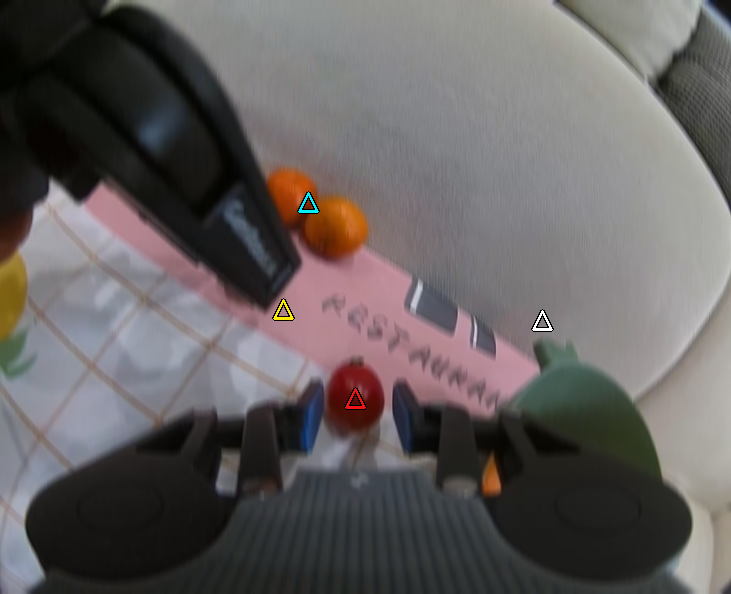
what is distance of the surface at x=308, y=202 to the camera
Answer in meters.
approx. 0.234 m

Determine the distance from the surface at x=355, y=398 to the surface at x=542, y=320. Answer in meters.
approx. 0.192 m

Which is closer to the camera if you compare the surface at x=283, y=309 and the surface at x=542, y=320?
the surface at x=283, y=309

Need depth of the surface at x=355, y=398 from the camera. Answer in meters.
approx. 0.157 m

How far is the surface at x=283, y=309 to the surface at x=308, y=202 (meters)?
approx. 0.086 m

